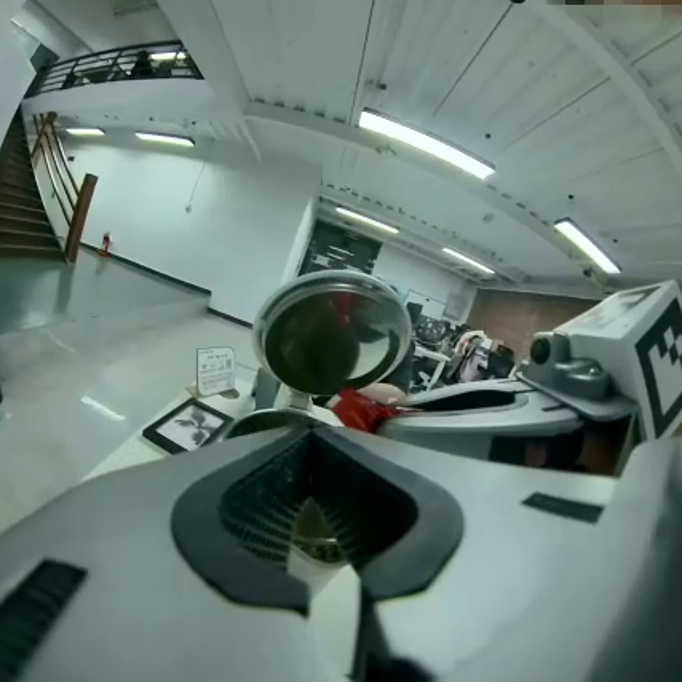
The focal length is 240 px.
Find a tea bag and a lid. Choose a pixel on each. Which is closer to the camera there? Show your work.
Tea bag: at (358, 409), depth ≈ 12.9 cm
Lid: at (331, 331), depth ≈ 18.5 cm
Comparison: 12.9 < 18.5
Answer: tea bag
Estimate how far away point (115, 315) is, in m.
2.01
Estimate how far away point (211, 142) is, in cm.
352.9
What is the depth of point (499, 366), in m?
3.41
